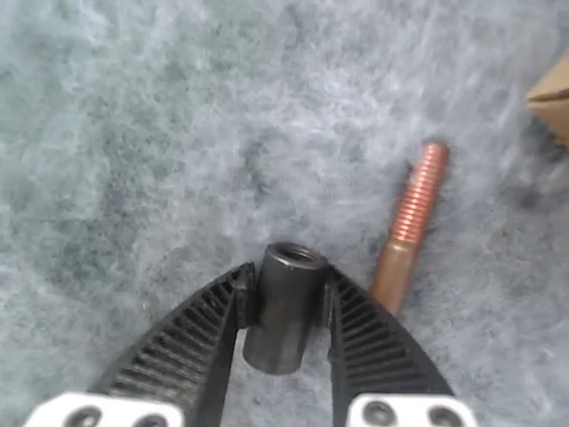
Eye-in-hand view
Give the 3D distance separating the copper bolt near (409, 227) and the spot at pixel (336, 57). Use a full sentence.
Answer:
As the crow flies, the copper bolt near (409, 227) to the spot at pixel (336, 57) is 2.0 inches.
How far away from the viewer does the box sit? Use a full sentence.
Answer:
The box has a depth from the camera of 3.8 inches.
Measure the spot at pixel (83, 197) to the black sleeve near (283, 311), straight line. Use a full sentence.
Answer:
The distance separating the spot at pixel (83, 197) and the black sleeve near (283, 311) is roughly 2.8 inches.
